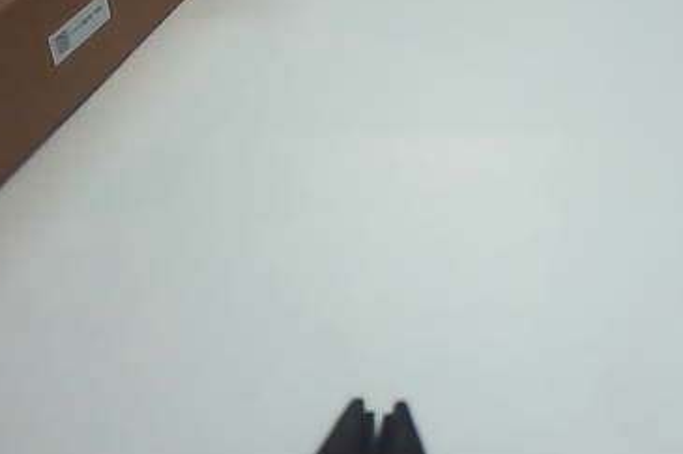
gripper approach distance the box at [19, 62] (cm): 21.7
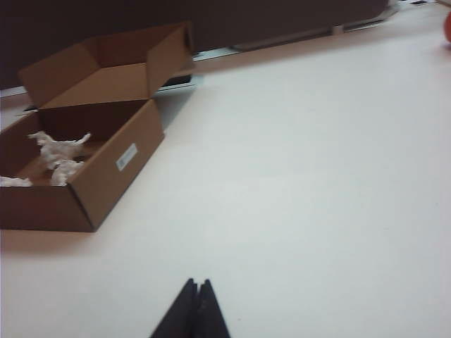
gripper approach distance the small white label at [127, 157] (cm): 26.2
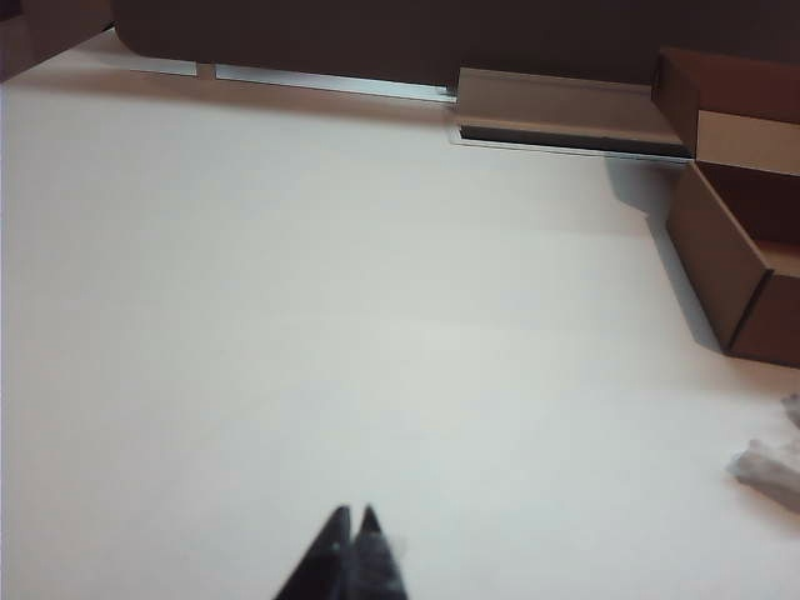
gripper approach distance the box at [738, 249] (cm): 26.8
